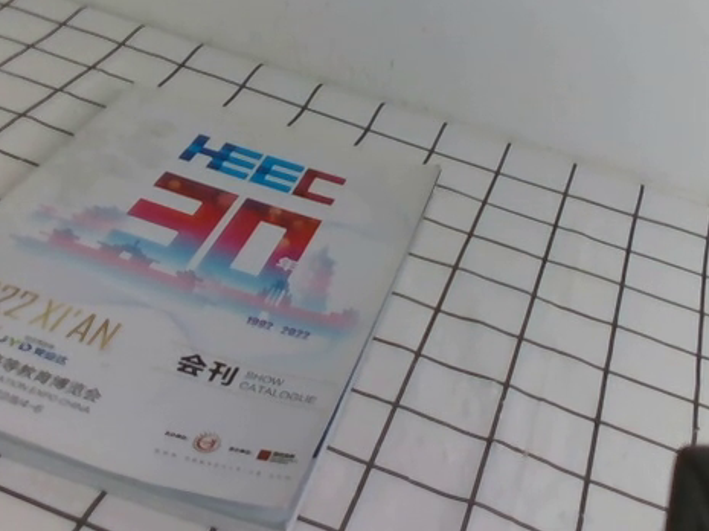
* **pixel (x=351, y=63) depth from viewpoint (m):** 0.640
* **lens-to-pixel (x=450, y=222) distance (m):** 0.557
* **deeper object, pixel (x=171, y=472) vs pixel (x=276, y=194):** pixel (x=276, y=194)
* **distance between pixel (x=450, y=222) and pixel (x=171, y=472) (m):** 0.243
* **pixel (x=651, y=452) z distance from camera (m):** 0.450
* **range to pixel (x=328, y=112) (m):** 0.623
